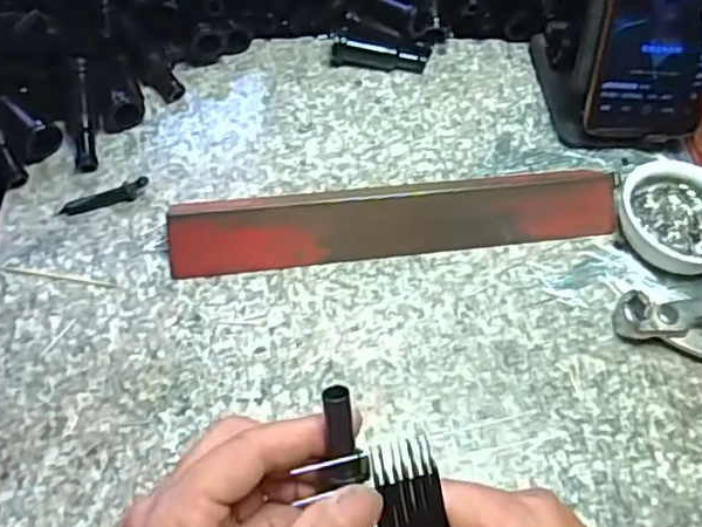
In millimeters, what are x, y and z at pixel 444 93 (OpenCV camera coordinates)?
(66, -122, 511)

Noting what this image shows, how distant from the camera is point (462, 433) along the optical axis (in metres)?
0.382

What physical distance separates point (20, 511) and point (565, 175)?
33.3cm

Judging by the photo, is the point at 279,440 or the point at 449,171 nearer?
the point at 279,440

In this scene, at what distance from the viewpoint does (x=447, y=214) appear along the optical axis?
1.436 feet

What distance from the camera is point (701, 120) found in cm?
47.2

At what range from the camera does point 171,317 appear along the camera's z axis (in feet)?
1.339

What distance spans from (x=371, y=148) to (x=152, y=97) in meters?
0.150

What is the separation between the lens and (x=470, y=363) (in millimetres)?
403

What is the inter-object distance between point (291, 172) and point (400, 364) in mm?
142

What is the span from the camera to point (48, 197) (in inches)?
17.48

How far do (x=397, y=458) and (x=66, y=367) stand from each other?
0.562 feet

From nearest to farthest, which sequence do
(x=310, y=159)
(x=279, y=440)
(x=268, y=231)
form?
(x=279, y=440) → (x=268, y=231) → (x=310, y=159)

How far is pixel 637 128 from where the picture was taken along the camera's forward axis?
471 millimetres

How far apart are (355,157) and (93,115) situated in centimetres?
16.5

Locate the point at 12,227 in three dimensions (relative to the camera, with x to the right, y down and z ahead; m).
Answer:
(-0.192, -0.023, 0.433)

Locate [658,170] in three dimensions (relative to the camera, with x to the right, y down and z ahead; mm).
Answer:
(194, -60, 457)

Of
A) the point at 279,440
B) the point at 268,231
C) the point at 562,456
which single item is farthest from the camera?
the point at 268,231

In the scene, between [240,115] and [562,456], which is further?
[240,115]

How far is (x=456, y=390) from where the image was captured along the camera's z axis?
395 mm

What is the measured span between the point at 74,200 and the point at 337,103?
0.584ft

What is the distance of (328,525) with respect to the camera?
26.9 cm

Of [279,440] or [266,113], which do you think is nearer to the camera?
[279,440]
